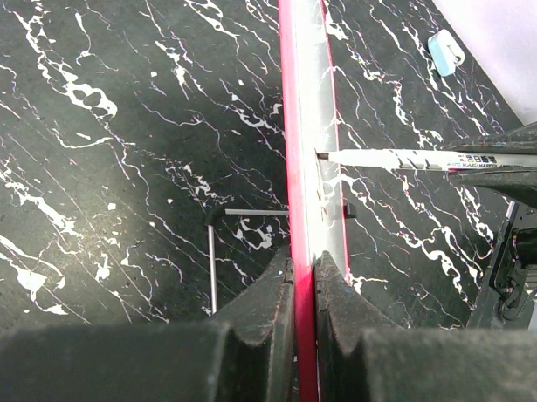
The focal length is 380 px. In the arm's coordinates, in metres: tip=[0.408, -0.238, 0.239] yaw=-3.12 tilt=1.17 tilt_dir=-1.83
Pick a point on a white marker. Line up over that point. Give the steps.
White marker: pixel (386, 159)
Spot straight below the gripper: (169, 275)
Offset right in the image ~ 0.055 m
Offset up in the image ~ 0.054 m
Image right, in the arm's axes = (cos(yaw), sin(yaw)) = (cos(-3.12), sin(-3.12)) = (-1.000, -0.022)
Image up, in the arm's axes = (-sin(yaw), cos(yaw)) = (0.022, -1.000)
Move = offset right * image right + offset up * image up = 0.055 * (-1.000, -0.022) + 0.054 * (0.022, -1.000) = (-0.054, -0.055) m
New position = tip + move = (0.408, -0.238) + (-0.054, -0.055) = (0.354, -0.293) m
Distance to move = sqrt((-0.054)**2 + (-0.055)**2) = 0.077 m
Lined up before the move (within 0.02 m)? 0.077 >= 0.02, so no
